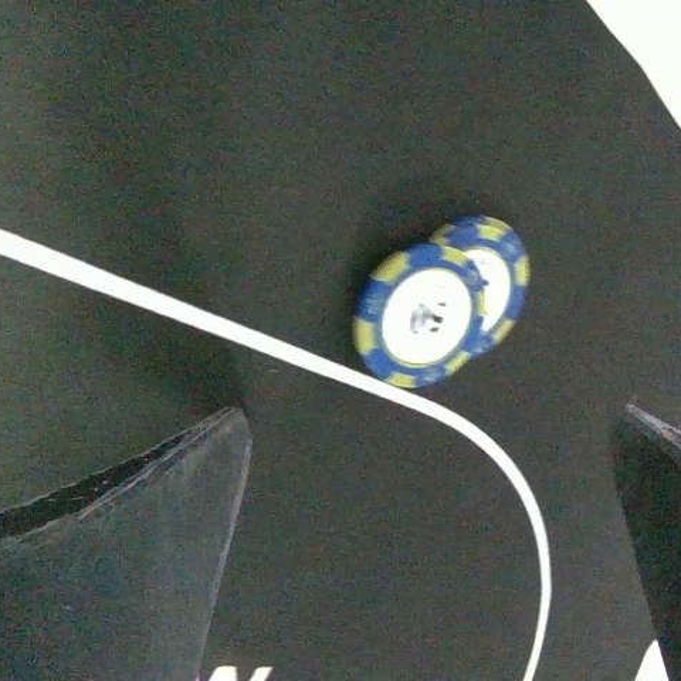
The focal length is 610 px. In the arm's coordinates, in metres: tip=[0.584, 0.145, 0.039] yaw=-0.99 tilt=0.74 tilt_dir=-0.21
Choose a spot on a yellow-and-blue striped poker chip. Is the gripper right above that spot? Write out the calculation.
Yellow-and-blue striped poker chip: pixel (420, 311)
Spot straight below the gripper: (385, 384)
Offset right in the image ≈ 0.010 m
Offset up in the image ≈ 0.019 m
Image right, in the arm's axes = (cos(yaw), sin(yaw)) = (cos(-0.99), sin(-0.99)) = (0.549, -0.836)
Image up, in the arm's axes = (-sin(yaw), cos(yaw)) = (0.836, 0.549)
Move = offset right × image right + offset up × image up = 0.010 × (0.549, -0.836) + 0.019 × (0.836, 0.549) = (0.021, 0.002) m
New position = tip + move = (0.584, 0.145) + (0.021, 0.002) = (0.605, 0.147) m
Distance to move = √(0.021² + 0.002²) = 0.021 m
Lined up (within 0.02 m)? 0.021 ≥ 0.02, so no
